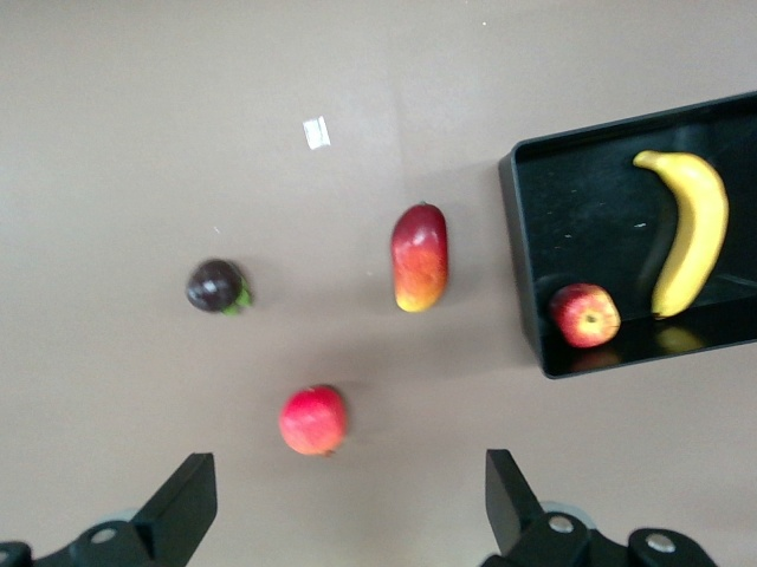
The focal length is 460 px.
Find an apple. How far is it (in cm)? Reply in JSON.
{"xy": [584, 313], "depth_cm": 49.5}
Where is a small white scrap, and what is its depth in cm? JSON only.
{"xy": [316, 132], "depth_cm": 51.5}
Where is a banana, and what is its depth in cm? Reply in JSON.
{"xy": [694, 183], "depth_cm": 48.5}
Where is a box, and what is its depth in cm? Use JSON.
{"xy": [593, 217], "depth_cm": 53.0}
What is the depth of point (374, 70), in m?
0.500
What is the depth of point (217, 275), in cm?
50.5
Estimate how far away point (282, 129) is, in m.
0.515
